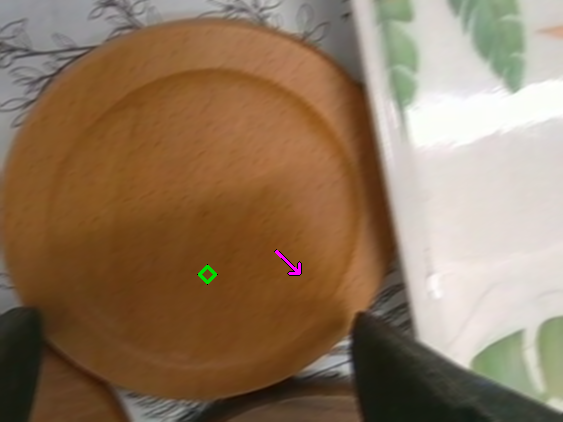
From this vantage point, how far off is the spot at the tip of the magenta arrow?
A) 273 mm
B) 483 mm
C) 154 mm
C

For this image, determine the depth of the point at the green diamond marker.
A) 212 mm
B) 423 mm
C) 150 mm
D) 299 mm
C

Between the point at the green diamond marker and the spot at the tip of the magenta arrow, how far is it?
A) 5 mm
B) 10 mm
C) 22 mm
C

